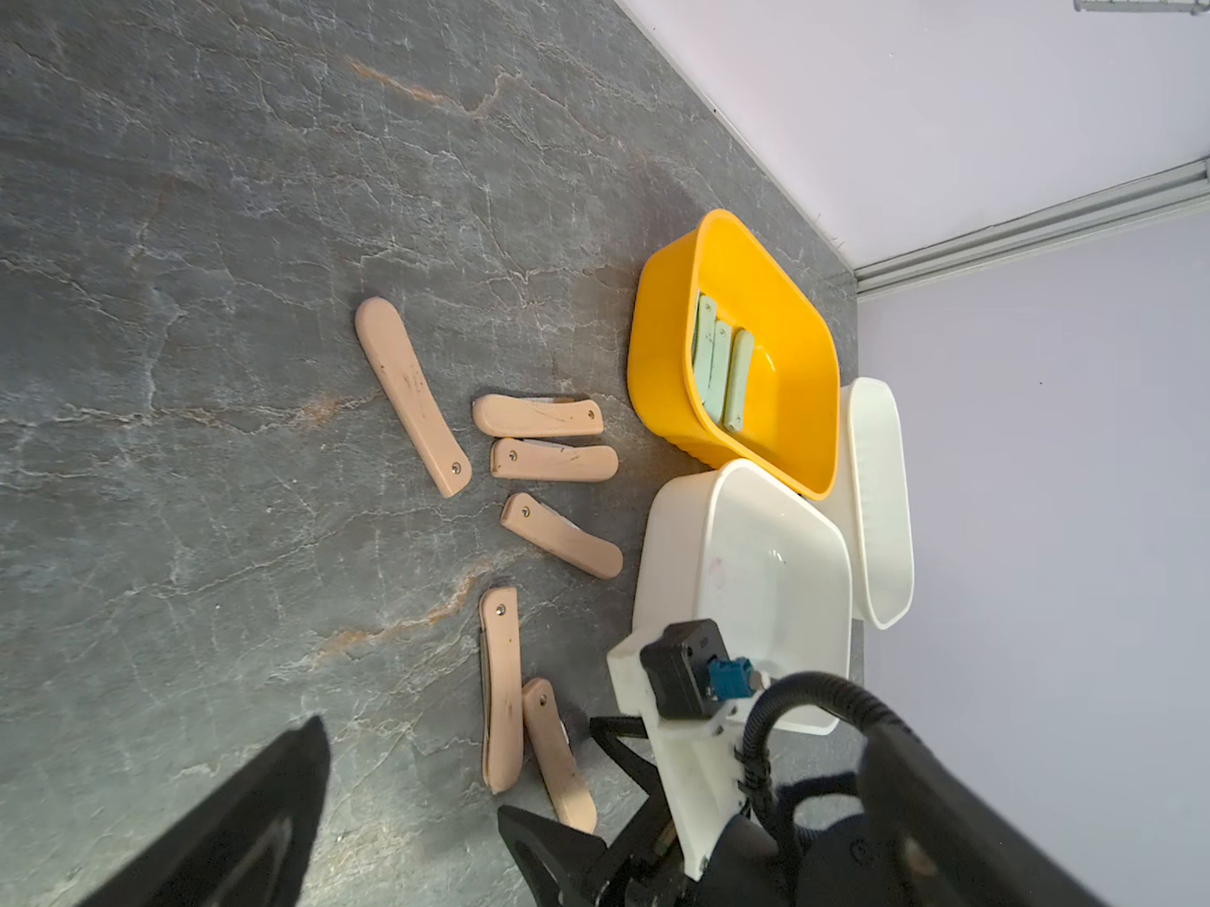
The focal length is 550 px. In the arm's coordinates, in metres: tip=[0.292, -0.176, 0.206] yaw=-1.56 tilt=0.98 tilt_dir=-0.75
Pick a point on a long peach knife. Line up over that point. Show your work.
Long peach knife: pixel (377, 321)
Spot straight below the gripper: (247, 643)
Offset right in the picture: about 0.039 m
Offset up in the picture: about 0.138 m
Picture right, in the arm's axes = (cos(yaw), sin(yaw)) = (cos(-1.56), sin(-1.56)) = (0.011, -1.000)
Picture up, in the arm's axes = (-sin(yaw), cos(yaw)) = (1.000, 0.011)
Move = offset right * picture right + offset up * picture up = 0.039 * (0.011, -1.000) + 0.138 * (1.000, 0.011) = (0.138, -0.037) m
Target = tip + move = (0.292, -0.176) + (0.138, -0.037) = (0.430, -0.213) m
Length of the move = sqrt(0.138^2 + (-0.037)^2) = 0.143 m
Lined up before moving (within 0.02 m)? 0.143 >= 0.02, so no
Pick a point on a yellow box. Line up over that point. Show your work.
Yellow box: pixel (718, 264)
Spot straight below the gripper: (247, 643)
Offset right in the picture: about 0.305 m
Offset up in the picture: about 0.251 m
Picture right, in the arm's axes = (cos(yaw), sin(yaw)) = (cos(-1.56), sin(-1.56)) = (0.011, -1.000)
Picture up, in the arm's axes = (-sin(yaw), cos(yaw)) = (1.000, 0.011)
Move = offset right * picture right + offset up * picture up = 0.305 * (0.011, -1.000) + 0.251 * (1.000, 0.011) = (0.254, -0.302) m
Target = tip + move = (0.292, -0.176) + (0.254, -0.302) = (0.546, -0.478) m
Length of the move = sqrt(0.254^2 + (-0.302)^2) = 0.395 m
Lined up before moving (within 0.02 m)? 0.395 >= 0.02, so no
